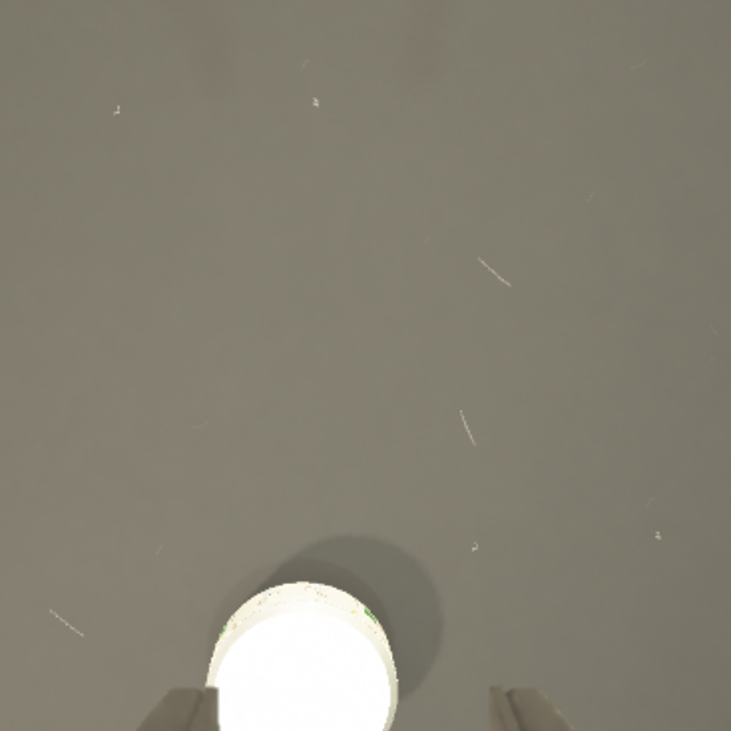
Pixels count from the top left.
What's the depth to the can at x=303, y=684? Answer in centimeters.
The camera is 36.9 centimeters from the can at x=303, y=684.
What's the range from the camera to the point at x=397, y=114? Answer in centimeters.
It's 39.6 centimeters away.
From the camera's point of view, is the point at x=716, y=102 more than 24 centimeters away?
Yes
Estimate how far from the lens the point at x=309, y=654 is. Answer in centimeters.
Roughly 36.9 centimeters from the viewpoint.
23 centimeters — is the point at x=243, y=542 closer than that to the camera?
No
